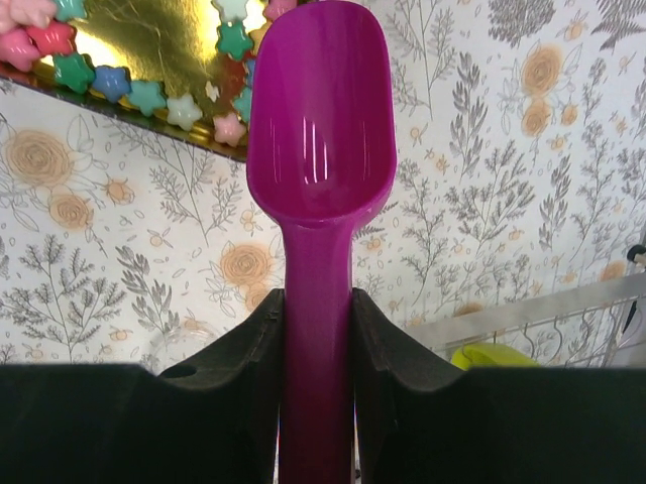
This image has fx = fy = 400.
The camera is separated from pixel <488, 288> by 44.6 cm.
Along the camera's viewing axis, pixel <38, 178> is 28.3 cm out.
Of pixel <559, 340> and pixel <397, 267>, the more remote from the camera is pixel <559, 340>.
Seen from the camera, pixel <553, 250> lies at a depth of 44.7 cm.
